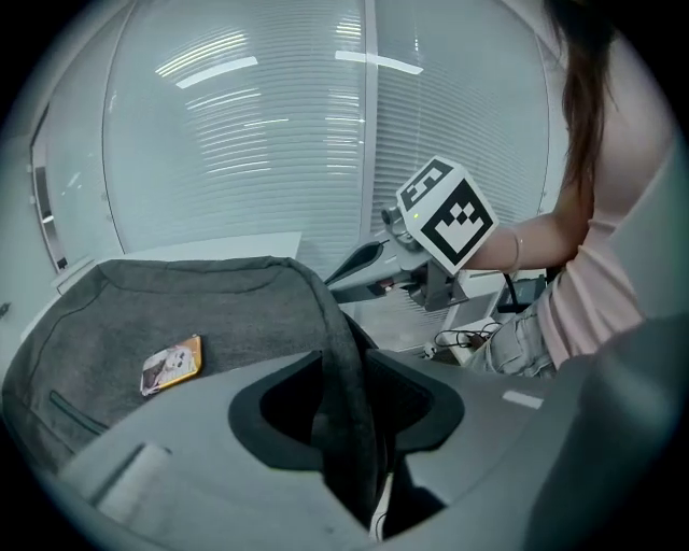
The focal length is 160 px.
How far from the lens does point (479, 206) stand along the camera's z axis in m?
0.10

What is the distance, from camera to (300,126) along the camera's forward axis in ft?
1.19

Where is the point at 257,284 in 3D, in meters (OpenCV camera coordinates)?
(-0.104, 0.014, 0.179)

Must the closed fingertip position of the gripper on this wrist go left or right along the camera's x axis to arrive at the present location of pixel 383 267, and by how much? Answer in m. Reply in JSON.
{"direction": "right", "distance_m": 0.030}

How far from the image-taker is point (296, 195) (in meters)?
0.47

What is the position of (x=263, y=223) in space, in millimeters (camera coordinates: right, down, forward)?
(-270, -164, 489)

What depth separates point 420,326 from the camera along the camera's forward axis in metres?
0.82

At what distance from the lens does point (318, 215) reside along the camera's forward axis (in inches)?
19.95

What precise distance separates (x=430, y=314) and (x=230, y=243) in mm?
928

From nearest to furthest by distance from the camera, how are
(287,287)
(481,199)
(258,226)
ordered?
(481,199) → (287,287) → (258,226)

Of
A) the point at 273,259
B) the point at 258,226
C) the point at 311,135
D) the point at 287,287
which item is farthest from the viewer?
the point at 258,226

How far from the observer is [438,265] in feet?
0.41

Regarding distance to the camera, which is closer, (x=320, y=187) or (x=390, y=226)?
(x=390, y=226)

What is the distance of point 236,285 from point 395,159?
0.55 meters

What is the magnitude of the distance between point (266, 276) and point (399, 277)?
15.3 centimetres

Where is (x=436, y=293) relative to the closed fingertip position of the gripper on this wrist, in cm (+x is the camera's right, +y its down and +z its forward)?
(8.2, -3.3, 3.7)

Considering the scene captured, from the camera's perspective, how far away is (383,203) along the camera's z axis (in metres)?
0.51

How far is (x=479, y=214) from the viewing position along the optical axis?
102 mm

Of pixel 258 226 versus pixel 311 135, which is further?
pixel 258 226

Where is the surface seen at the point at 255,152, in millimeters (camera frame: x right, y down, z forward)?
(-264, -357, 378)

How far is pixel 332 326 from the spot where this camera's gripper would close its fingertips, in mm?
26

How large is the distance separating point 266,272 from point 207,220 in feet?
1.60

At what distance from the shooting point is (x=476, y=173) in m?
0.49

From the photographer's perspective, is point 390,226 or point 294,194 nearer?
point 390,226

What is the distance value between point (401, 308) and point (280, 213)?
0.65 metres

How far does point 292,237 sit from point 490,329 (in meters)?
1.04

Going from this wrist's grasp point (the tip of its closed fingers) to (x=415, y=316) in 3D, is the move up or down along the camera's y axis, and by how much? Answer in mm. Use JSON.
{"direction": "down", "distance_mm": 173}
